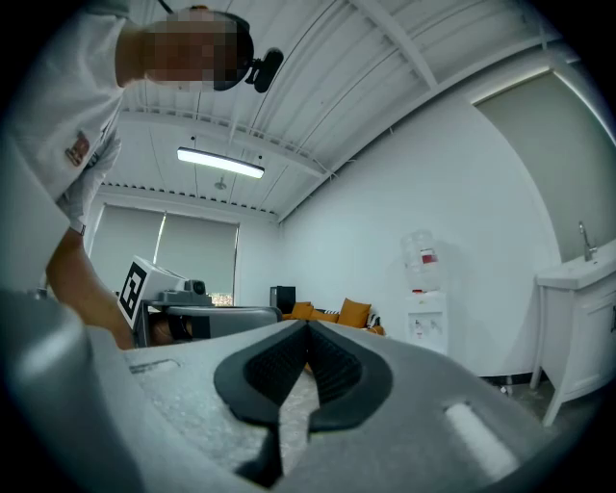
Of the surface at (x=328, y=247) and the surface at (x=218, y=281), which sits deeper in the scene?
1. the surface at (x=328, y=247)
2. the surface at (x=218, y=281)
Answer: 2
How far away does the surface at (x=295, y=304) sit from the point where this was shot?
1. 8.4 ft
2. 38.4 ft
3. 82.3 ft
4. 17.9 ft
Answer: 1
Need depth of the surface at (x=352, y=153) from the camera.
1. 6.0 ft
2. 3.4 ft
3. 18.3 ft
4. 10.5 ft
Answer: 1
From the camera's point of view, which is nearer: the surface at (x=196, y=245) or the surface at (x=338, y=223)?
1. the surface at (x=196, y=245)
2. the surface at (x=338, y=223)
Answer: 2
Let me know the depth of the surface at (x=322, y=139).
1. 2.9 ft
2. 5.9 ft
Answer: 2
